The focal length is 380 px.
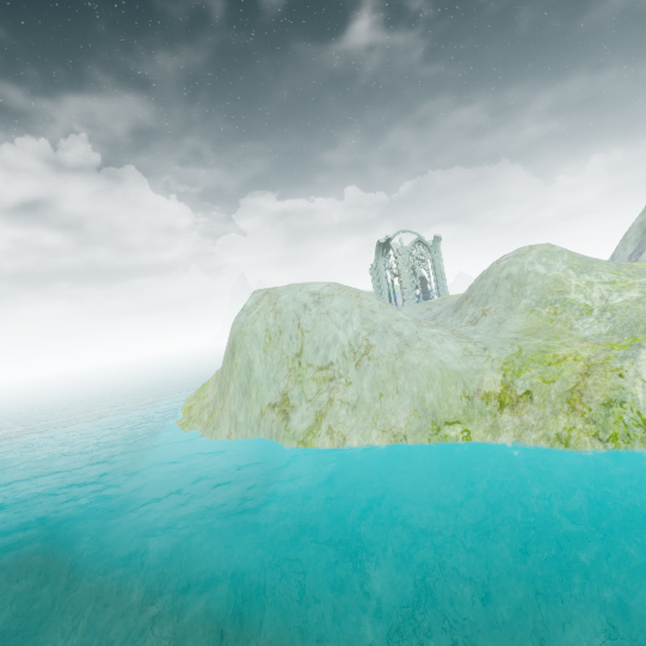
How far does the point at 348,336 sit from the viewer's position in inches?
823

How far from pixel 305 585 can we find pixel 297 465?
5077 millimetres

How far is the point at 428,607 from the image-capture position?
11645 millimetres

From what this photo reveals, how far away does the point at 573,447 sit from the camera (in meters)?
13.4

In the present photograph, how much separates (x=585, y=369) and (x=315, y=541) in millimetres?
12242

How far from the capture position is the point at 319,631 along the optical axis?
11.9 metres

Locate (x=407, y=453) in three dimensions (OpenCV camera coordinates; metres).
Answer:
(3.49, 5.49, 16.08)

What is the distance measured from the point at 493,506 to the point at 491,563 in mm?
1799

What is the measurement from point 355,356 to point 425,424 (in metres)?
5.09

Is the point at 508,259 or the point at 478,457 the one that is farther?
the point at 508,259

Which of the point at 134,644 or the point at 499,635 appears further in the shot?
the point at 134,644

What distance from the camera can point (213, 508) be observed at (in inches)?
726

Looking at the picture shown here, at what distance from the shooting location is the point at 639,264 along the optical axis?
2588cm

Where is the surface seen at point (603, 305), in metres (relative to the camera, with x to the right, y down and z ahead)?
(12.76, -0.76, 18.07)

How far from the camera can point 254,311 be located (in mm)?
24986

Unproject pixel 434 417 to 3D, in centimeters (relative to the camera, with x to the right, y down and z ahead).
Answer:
(481, 419, 1692)

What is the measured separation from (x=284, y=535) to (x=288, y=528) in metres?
0.35

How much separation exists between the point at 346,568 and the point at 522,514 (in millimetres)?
6122

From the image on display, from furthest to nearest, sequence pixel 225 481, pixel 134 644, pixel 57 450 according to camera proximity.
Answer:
pixel 57 450 > pixel 225 481 > pixel 134 644

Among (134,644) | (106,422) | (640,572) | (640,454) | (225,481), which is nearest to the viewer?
(640,572)

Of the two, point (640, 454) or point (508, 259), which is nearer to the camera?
point (640, 454)

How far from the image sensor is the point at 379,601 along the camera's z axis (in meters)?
12.1

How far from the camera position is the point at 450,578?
1206 centimetres
